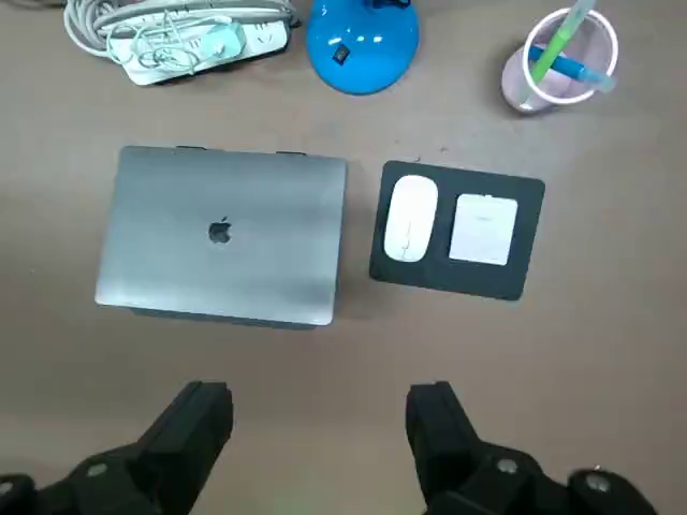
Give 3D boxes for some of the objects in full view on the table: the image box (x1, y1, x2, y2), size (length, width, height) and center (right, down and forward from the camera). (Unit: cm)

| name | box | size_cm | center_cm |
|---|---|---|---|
| silver laptop | [96, 147, 347, 326] | [30.3, 20.0, 9.1] | [-15.4, -3.5, 53.7] |

